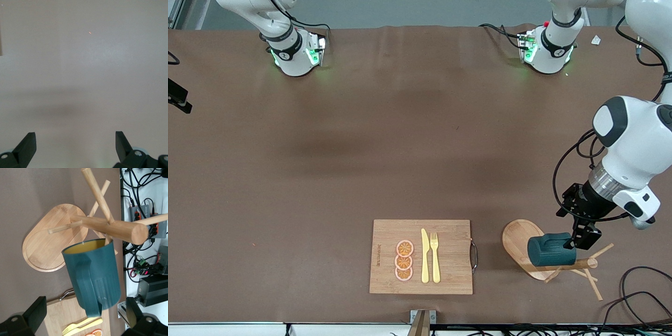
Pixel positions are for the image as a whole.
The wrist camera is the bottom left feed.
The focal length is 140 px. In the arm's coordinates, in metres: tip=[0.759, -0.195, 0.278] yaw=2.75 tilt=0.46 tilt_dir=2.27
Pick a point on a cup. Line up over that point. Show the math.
Cup: pixel (91, 273)
Spot straight below the gripper: (83, 299)
Gap right in the picture ≈ 0.017 m
Gap up in the picture ≈ 0.030 m
Picture right, in the arm's axes = (cos(yaw), sin(yaw)) = (cos(2.75), sin(2.75)) = (-0.924, 0.382)
Picture up, in the arm's axes = (-sin(yaw), cos(yaw)) = (-0.382, -0.924)
Move = gap right × picture right + gap up × picture up = 0.017 × (-0.924, 0.382) + 0.030 × (-0.382, -0.924) = (-0.027, -0.021) m
Target = tip + move = (0.759, -0.195) + (-0.027, -0.021) = (0.732, -0.216) m
Length of the move = √((-0.027)² + (-0.021)²) = 0.034 m
Already lined up (within 0.02 m)? 0.034 ≥ 0.02, so no
